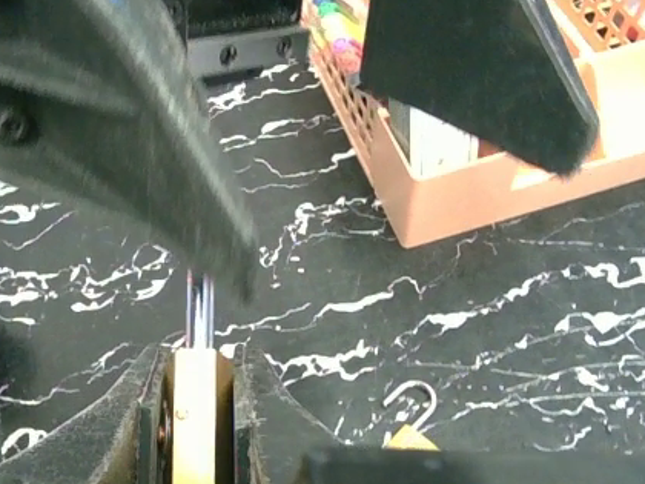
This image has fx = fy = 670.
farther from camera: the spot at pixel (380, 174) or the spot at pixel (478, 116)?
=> The spot at pixel (380, 174).
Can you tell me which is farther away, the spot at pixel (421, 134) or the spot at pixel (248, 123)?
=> The spot at pixel (248, 123).
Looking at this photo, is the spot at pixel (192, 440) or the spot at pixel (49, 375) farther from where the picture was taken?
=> The spot at pixel (49, 375).
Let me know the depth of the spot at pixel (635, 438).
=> 46.0 cm.
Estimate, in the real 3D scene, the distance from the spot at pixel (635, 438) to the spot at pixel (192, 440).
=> 42.9 cm.
